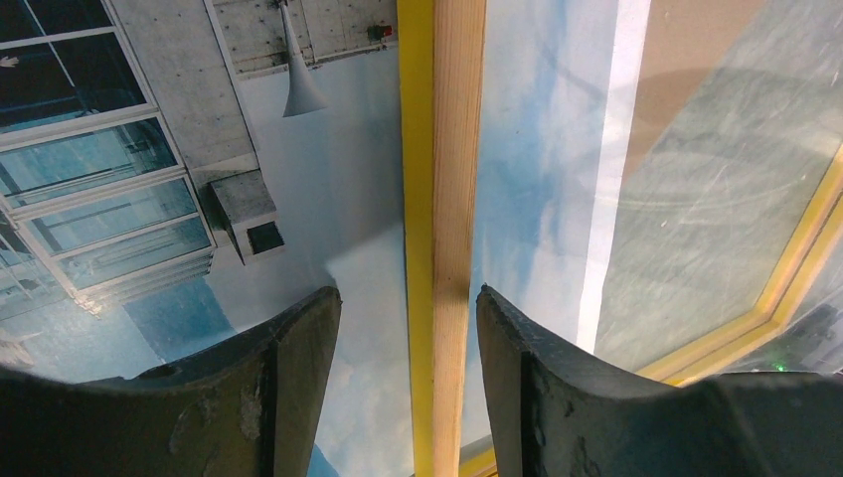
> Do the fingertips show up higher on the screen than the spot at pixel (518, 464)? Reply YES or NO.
YES
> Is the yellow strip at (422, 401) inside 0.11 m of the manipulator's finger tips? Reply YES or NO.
YES
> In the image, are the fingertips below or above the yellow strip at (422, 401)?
above
